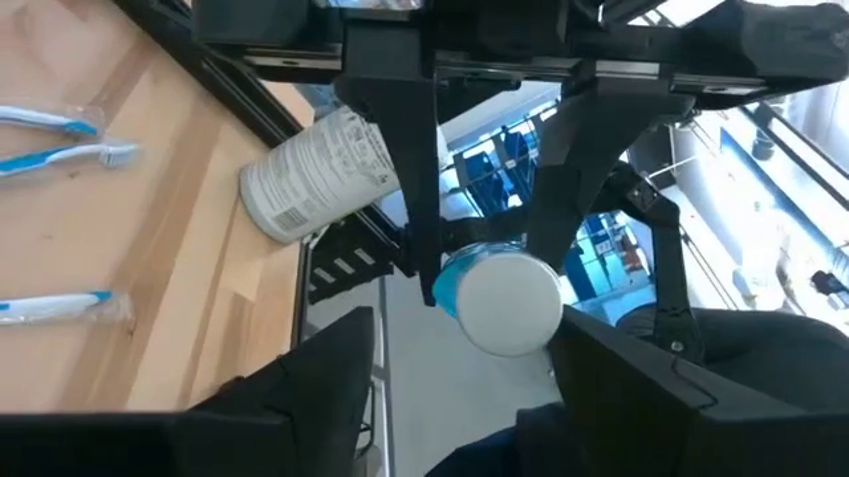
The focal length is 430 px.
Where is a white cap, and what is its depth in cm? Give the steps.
Position in the image: (508, 293)
Endpoints: (505, 253), (513, 356)
Size in the image = sqrt((513 - 505)^2 + (356 - 253)^2) = 103 px
Physical size: about 2.3 cm
Depth = focal length * physical size / size in the image = 430 * 2.3 / 103 = 9.6 cm
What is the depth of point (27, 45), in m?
0.319
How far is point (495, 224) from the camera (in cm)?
69.7
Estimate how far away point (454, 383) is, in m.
2.886
